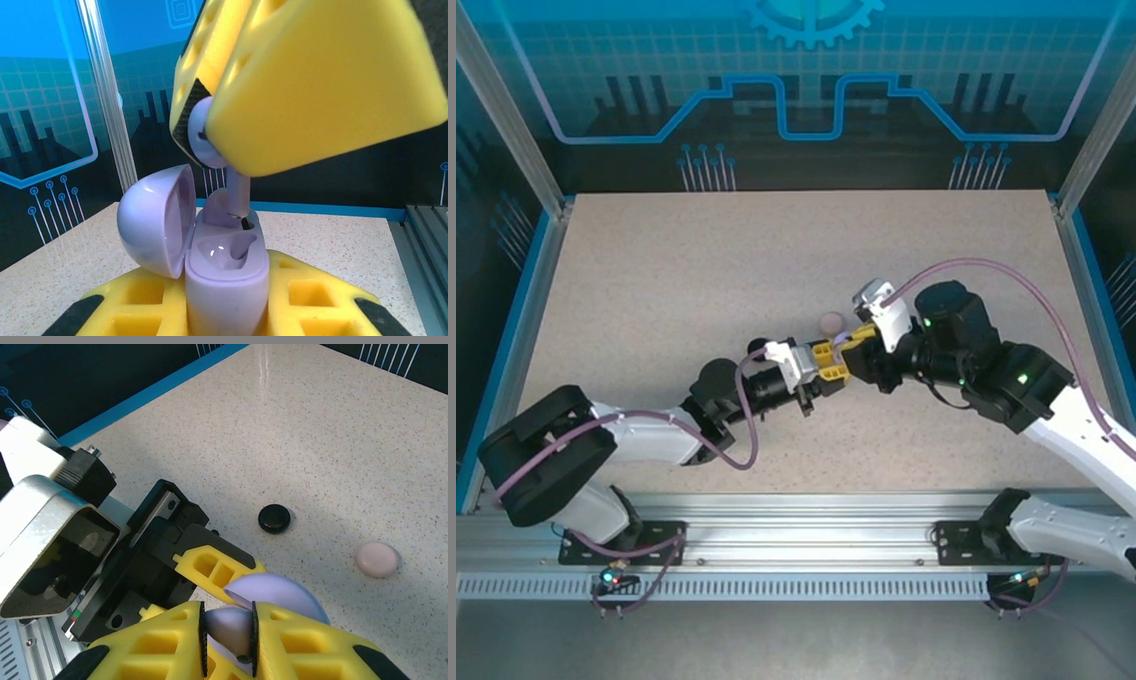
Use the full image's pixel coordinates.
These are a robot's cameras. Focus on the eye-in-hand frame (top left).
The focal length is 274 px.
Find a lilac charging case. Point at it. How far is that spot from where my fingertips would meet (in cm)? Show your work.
Where the fingertips would meet: pixel (228, 267), depth ~ 9.3 cm
Lilac charging case: pixel (228, 280), depth ~ 5.6 cm
Forward = object depth - fingertip depth = 5.6 - 9.3 = -3.7 cm
Right of the fingertips ~ 0.0 cm
Down from the fingertips ~ -1.1 cm
Straight-line distance = sqrt(forward**2 + right**2 + down**2) = sqrt((-3.7)**2 + 0.0**2 + (-1.1)**2) = 3.9 cm
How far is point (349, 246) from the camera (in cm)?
47.2
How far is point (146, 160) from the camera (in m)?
0.81
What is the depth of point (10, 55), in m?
0.55
